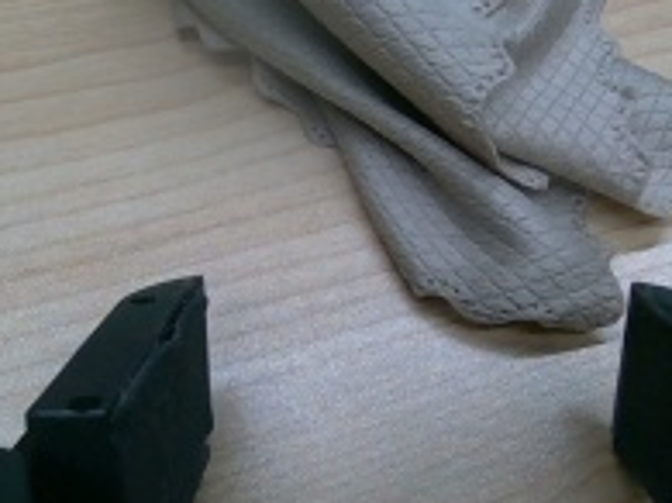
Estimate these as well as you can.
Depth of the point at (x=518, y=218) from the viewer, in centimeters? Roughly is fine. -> 11 centimeters, roughly.
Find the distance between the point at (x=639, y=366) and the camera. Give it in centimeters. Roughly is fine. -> I'd say 9 centimeters.
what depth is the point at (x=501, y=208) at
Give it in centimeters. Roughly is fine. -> It's about 12 centimeters away.
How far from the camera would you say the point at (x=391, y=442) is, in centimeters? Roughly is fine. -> Estimated at 10 centimeters.
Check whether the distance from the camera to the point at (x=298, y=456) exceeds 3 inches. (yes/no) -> Yes
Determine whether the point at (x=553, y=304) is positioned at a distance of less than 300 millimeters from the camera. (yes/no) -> Yes
